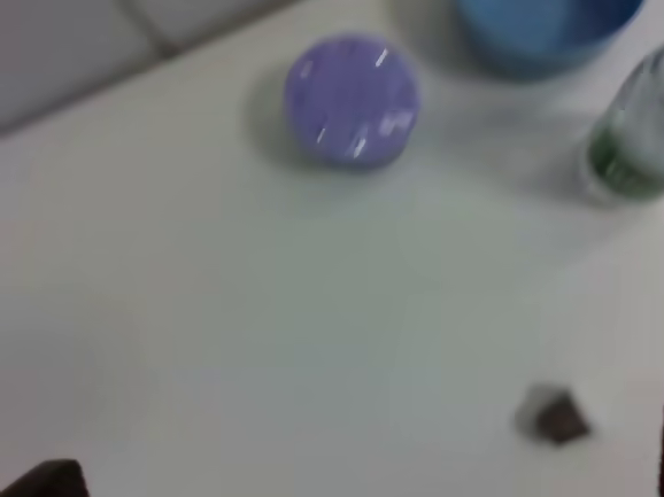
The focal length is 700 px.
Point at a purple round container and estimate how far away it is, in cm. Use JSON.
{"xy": [350, 100], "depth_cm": 37.4}
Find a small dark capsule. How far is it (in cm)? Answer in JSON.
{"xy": [560, 419], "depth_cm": 37.7}
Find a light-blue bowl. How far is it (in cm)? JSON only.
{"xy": [546, 28], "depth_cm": 42.9}
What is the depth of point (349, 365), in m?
0.410
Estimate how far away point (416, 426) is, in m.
0.401
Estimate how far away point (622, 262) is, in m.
0.410
